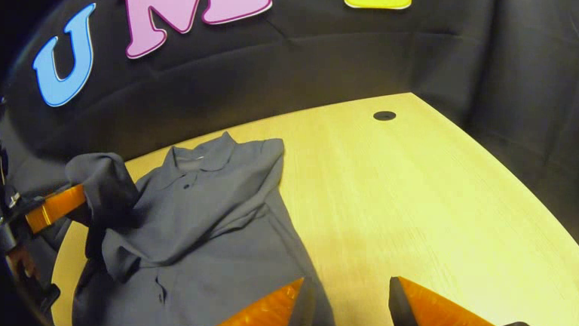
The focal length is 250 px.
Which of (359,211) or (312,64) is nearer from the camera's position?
(359,211)

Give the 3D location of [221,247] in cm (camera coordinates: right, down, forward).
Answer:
(-10.1, 13.1, 31.2)

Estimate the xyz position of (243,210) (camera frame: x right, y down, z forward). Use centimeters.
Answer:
(-6.9, 7.5, 33.9)

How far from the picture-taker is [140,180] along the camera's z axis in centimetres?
54.5

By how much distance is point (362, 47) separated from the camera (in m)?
0.501

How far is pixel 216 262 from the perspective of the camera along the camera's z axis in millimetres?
292

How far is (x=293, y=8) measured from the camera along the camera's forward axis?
42.1cm

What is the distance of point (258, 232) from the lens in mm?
319

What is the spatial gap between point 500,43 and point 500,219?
0.549 m

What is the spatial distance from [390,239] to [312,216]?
11.3cm

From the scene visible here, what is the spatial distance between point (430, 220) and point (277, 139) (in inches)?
13.42

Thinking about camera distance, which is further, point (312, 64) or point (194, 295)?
point (312, 64)

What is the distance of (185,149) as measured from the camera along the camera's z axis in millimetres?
597

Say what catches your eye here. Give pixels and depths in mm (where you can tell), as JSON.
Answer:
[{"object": "bare worktop", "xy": [433, 203], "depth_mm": 279}, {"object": "raised sleeve", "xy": [105, 192]}]

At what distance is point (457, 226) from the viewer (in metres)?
0.235

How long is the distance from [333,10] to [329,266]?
1.791 ft

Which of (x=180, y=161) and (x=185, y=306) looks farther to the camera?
(x=180, y=161)

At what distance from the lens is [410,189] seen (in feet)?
1.028
